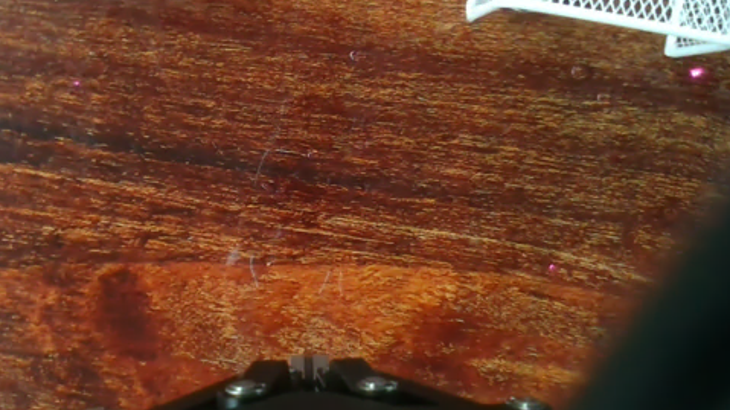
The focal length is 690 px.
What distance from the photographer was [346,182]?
0.38 metres

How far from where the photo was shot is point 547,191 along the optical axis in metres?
0.39

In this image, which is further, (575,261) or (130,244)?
(575,261)

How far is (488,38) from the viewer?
0.38 metres

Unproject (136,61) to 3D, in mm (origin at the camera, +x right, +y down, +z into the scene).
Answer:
(-122, -76, 358)

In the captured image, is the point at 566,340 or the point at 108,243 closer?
the point at 108,243

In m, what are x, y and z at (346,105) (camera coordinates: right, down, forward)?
(-0.010, -0.054, 0.373)

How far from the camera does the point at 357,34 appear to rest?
369 mm

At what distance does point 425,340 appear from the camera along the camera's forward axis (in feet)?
1.29

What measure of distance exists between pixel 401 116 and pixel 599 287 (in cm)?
14.7

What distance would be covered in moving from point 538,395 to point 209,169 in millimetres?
224

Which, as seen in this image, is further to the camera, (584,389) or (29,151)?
(584,389)

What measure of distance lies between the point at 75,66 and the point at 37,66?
2.0cm

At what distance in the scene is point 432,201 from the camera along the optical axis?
0.38m

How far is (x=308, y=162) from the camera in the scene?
37.4cm

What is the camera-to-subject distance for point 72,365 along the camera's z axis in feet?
1.24

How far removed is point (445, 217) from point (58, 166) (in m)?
0.21

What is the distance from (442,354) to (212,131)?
17.9cm

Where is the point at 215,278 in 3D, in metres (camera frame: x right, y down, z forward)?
(-0.082, 0.040, 0.377)

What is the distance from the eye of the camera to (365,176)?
37.8 centimetres

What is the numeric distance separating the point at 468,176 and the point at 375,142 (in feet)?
0.18
